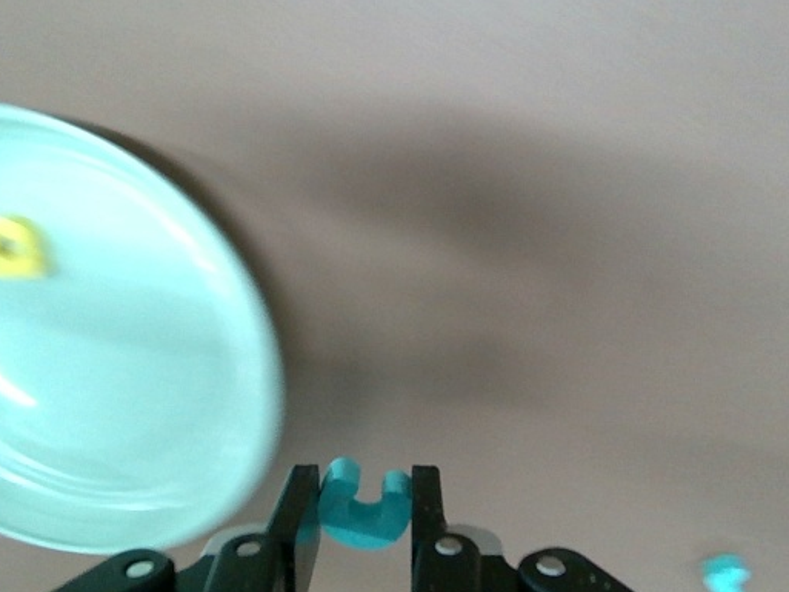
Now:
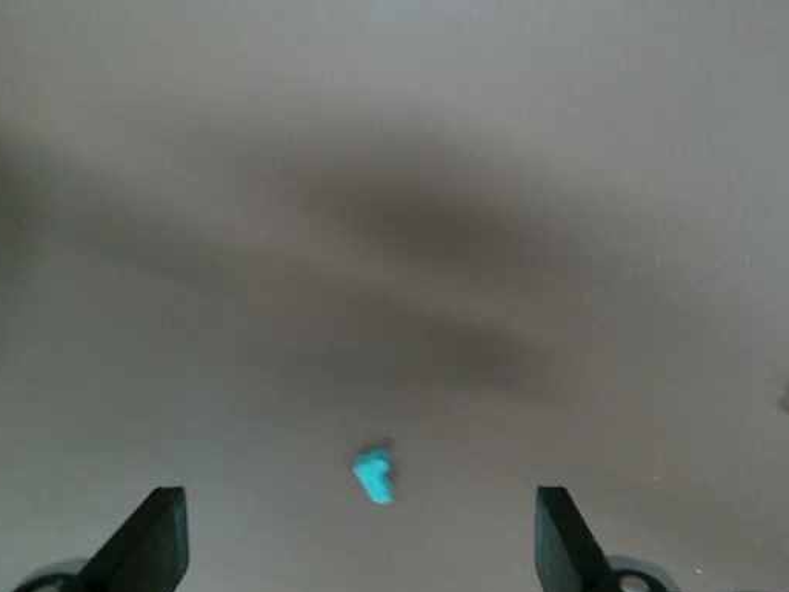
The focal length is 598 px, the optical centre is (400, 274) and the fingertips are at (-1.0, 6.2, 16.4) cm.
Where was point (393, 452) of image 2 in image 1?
[742, 557]
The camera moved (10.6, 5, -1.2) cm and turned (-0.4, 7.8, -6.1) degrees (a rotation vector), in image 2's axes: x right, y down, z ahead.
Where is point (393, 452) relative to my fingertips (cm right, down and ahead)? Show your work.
Match in image 1: (742, 557)
Lens distortion: small
Without the rotation = (742, 557) rotated by (0.4, -7.8, 6.1) degrees = (612, 563)
Shift in x = 612 - 393 = 219 px
Pixels from centre = 612 - 400 = 212 px
Depth = (focal length * move right - pixels from centre * move ahead) / shift = (598 * 10.6 - 212 * (-1.2)) / 219 = (6338.8 - (-254.4)) / 219 = 6593.2 / 219 = 30.1 cm
Right of the camera = (x - centre x) * depth / focal length = (393 - 400) * 30.1 / 598 = -0.4 cm
Down from the camera = (y - centre y) * depth / focal length = (452 - 274) * 30.1 / 598 = 9.0 cm
Offset = (right, down, depth) - fingertips = (-0.4, 9.0, 30.1) - (-1.0, 6.2, 16.4) = (0.6, 2.8, 13.7) cm
Between the fingers? no
